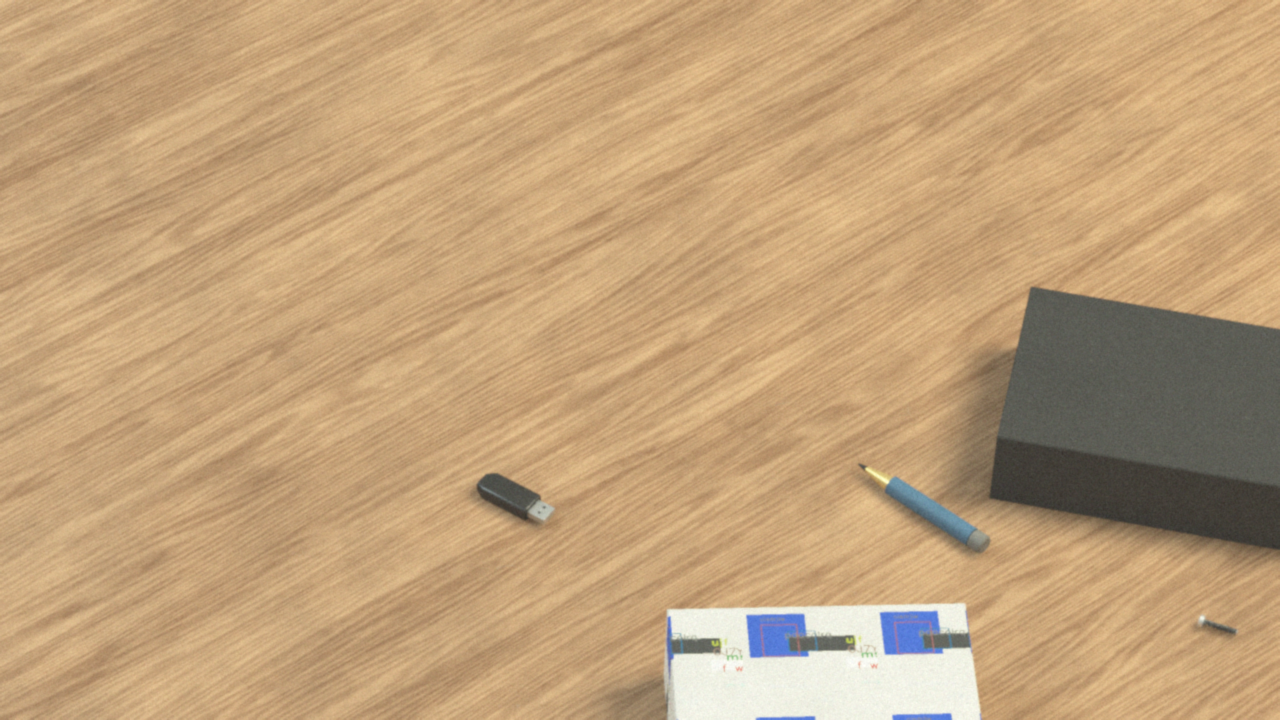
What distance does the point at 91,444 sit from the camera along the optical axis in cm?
265.0

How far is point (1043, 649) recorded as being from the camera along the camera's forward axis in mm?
2556

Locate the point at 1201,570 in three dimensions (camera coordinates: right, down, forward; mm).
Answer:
(333, 125, 2603)

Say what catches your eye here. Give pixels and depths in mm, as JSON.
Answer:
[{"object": "plug", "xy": [513, 498], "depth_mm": 2615}, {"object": "bolt", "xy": [1216, 625], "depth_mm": 2566}]

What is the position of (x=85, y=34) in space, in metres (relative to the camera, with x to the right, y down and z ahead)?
(-0.368, -0.216, 2.914)

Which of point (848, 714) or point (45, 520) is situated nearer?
point (848, 714)

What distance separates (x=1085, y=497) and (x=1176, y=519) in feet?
0.182

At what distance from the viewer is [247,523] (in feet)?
8.556

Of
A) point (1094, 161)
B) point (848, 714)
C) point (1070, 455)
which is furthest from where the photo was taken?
point (1094, 161)

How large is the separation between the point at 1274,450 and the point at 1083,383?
12.1 centimetres

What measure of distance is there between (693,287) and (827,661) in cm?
37.0

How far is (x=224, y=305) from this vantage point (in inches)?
107.77

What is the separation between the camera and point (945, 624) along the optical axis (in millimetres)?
2490

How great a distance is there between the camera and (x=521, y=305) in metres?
2.745

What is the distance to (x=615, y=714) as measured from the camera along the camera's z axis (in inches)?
98.89

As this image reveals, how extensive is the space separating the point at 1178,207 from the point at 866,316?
0.231 m

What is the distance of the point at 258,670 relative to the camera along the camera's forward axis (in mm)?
2527

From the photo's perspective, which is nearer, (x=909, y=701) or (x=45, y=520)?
(x=909, y=701)
